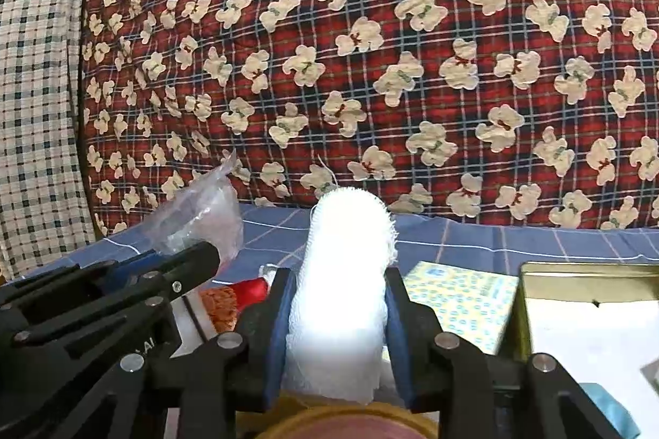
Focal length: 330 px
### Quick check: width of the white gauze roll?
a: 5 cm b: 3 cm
b: 3 cm

